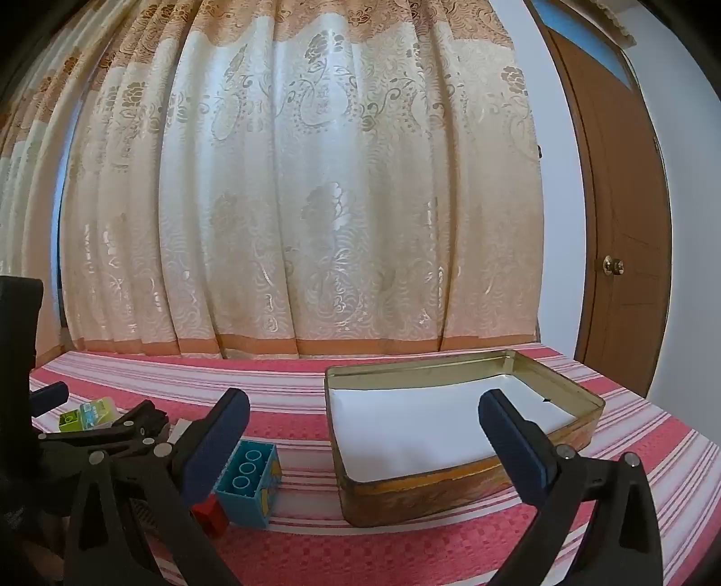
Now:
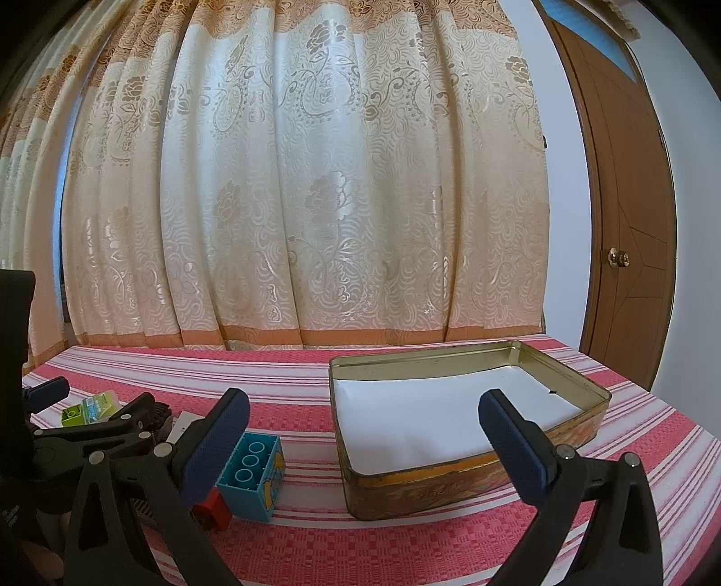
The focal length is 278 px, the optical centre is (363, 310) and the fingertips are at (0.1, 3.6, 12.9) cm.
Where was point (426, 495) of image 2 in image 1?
[420, 503]
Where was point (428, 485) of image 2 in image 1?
[422, 492]
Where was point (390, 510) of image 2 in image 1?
[385, 517]
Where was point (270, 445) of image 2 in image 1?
[266, 453]
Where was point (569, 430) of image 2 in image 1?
[562, 438]
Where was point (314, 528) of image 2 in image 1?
[310, 534]
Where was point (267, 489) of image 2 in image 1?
[264, 496]
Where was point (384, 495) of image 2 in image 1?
[379, 502]
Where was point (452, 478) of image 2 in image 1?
[445, 486]
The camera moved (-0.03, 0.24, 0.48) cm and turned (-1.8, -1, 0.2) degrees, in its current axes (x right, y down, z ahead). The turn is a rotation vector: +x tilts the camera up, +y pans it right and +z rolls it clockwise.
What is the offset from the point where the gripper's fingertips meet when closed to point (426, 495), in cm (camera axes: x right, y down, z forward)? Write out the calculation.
Match in image 1: (420, 503)
Lens distortion: too large to triangulate
Depth ≈ 16.1 cm
Right of the camera ≈ 4.5 cm
Down from the camera ≈ 13.1 cm
From the fingertips = (right, down, depth) − fingertips = (4.5, 13.1, 16.1) − (0.1, 3.6, 12.9) = (4.4, 9.5, 3.2) cm
If I closed now, would that point be between the fingertips? no
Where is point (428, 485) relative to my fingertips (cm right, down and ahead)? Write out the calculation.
Match in image 1: (422, 492)
Lens distortion: too large to triangulate
Depth ≈ 15.7 cm
Right of the camera ≈ 4.4 cm
Down from the camera ≈ 11.8 cm
From the fingertips = (right, down, depth) − fingertips = (4.4, 11.8, 15.7) − (0.1, 3.6, 12.9) = (4.3, 8.2, 2.8) cm
If I closed now, would that point be between the fingertips? no
